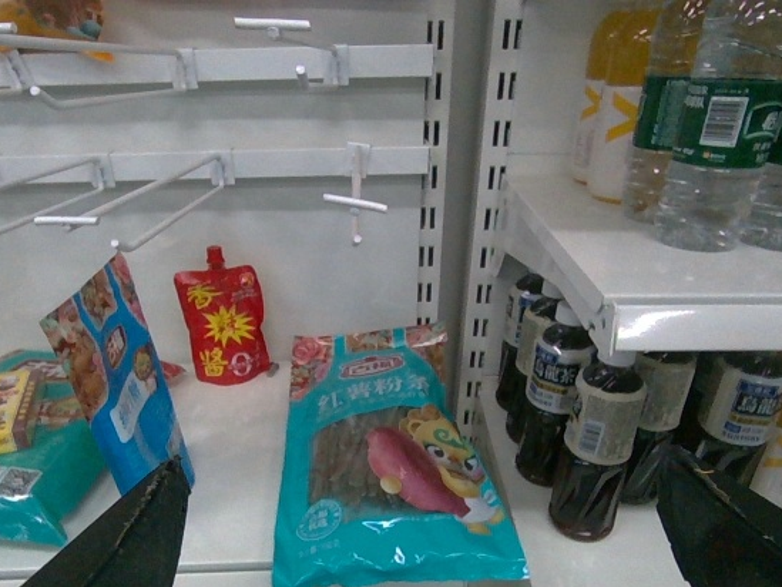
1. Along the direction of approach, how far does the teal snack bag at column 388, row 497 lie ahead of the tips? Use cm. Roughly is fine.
28 centimeters
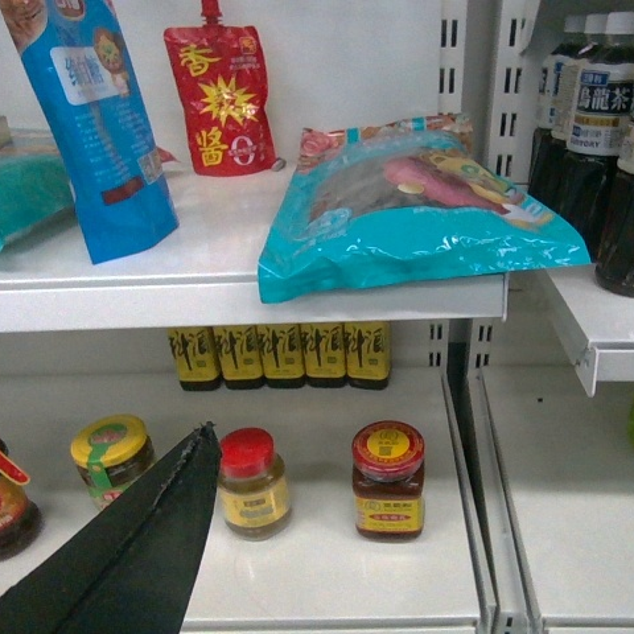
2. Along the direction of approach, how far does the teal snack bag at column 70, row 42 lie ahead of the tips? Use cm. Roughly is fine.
31 centimeters
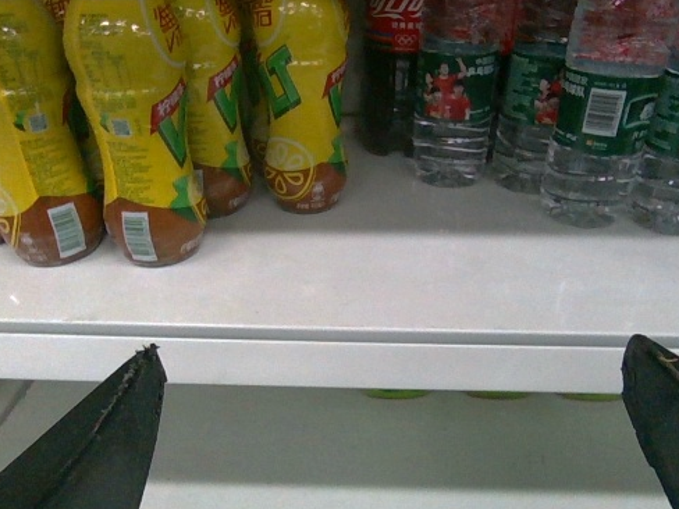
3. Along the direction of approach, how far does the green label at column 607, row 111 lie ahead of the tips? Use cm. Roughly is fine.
29 centimeters
